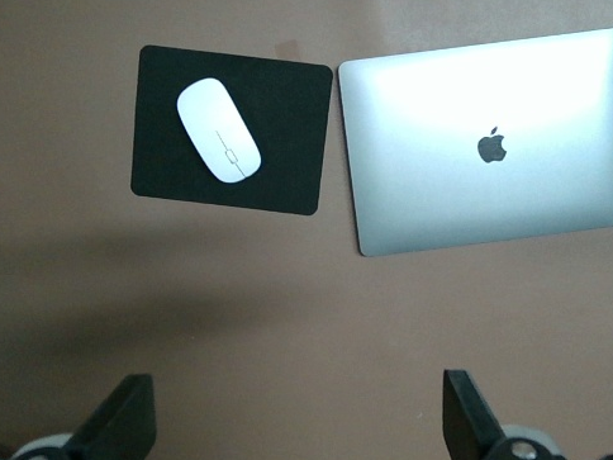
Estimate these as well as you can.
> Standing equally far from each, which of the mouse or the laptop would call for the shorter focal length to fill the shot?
the laptop
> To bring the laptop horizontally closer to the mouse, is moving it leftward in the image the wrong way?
no
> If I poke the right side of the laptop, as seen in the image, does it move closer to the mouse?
yes
